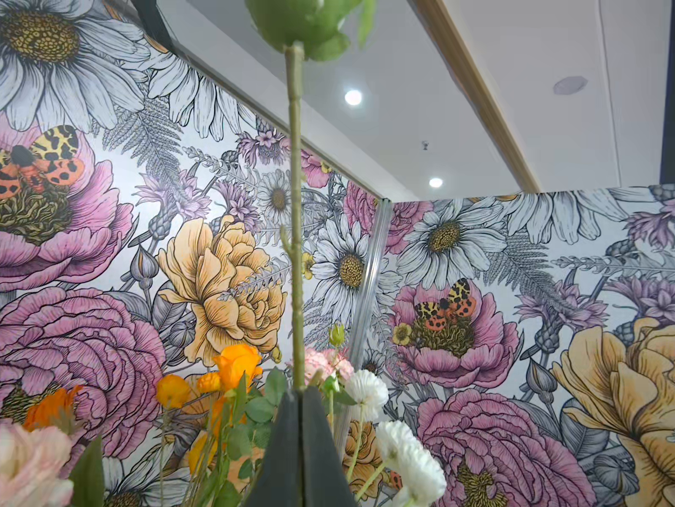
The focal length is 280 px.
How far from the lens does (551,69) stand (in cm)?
166.6

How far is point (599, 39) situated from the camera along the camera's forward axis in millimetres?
1497

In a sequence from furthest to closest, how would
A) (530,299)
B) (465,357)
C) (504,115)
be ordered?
(504,115), (465,357), (530,299)

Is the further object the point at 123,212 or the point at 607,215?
the point at 607,215

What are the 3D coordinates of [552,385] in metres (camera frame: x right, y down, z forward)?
(0.417, 0.243, 0.633)

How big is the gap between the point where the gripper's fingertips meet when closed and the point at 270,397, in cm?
36.3

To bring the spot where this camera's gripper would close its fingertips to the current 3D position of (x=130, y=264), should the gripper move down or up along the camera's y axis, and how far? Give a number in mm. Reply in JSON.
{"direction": "up", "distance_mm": 29}

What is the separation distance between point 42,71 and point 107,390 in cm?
50.0

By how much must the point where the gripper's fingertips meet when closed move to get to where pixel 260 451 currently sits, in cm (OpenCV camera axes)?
(-9.9, 21.6, 30.8)

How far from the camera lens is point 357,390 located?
0.396 m

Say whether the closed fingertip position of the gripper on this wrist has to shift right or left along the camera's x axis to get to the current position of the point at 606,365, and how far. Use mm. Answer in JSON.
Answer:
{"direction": "right", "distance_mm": 497}

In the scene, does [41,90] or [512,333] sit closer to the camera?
[41,90]

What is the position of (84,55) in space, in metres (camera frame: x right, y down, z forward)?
(-0.422, -0.308, 0.410)

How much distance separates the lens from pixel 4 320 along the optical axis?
36.1 centimetres

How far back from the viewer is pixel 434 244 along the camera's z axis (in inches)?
34.05

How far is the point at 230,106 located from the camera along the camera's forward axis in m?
0.604

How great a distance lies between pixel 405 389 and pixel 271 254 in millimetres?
498

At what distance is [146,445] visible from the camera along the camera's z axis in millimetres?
511

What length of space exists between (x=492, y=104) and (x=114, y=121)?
2.116 m

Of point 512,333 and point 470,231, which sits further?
point 470,231

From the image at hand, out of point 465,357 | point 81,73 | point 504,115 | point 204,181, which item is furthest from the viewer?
point 504,115

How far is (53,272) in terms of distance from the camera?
0.399 m

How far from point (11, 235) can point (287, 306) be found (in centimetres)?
54.2

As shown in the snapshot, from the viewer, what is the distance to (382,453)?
1.127ft

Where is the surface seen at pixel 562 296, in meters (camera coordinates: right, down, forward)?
(0.458, 0.081, 0.659)

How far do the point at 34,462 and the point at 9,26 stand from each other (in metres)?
0.572

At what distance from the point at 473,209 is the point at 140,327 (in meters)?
0.837
